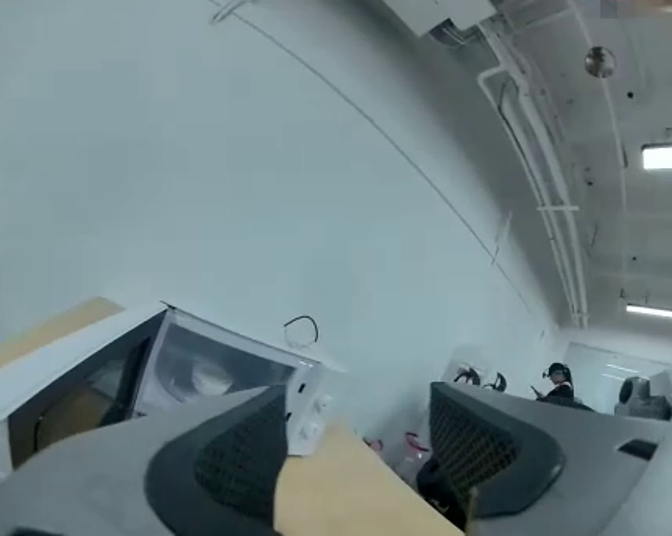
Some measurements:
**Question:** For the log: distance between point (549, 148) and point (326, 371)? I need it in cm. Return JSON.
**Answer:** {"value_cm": 190.2}

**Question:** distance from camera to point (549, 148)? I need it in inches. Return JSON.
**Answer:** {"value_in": 44.5}

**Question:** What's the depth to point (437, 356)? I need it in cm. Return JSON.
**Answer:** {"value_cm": 153.5}

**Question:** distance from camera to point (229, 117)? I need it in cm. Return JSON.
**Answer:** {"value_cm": 81.7}

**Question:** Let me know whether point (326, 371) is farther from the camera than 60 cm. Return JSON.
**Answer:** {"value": false}

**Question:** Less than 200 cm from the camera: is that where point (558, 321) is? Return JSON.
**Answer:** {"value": false}

